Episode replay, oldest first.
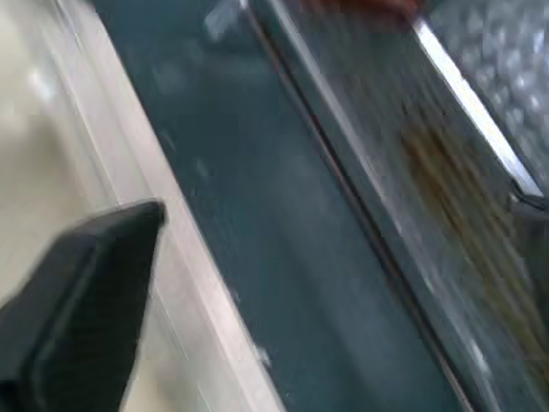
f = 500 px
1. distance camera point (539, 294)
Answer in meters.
Roughly 0.086 m.
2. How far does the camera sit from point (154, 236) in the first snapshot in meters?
Roughly 0.096 m.
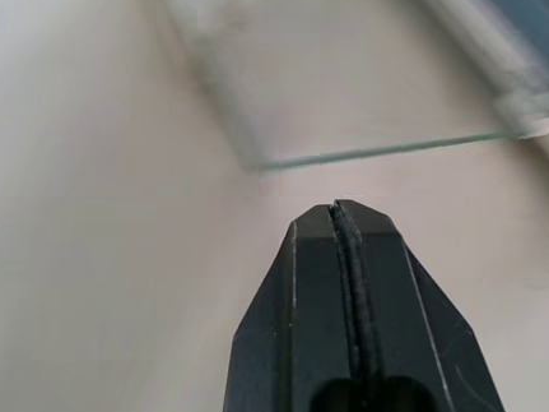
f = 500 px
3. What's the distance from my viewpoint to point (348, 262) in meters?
Roughly 0.073 m.
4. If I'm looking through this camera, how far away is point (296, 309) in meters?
Roughly 0.065 m.
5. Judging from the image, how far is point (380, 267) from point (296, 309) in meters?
Roughly 0.014 m.
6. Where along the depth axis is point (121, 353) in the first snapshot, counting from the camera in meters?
Roughly 0.079 m.
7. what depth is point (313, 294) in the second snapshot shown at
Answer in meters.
Roughly 0.067 m.
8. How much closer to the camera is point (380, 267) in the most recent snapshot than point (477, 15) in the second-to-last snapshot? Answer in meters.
0.196 m.
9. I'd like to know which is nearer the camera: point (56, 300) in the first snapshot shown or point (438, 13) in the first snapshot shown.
Point (56, 300) in the first snapshot shown.
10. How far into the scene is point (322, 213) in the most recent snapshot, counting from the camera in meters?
Roughly 0.087 m.
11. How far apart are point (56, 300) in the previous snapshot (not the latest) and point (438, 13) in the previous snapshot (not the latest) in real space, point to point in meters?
Roughly 0.269 m.
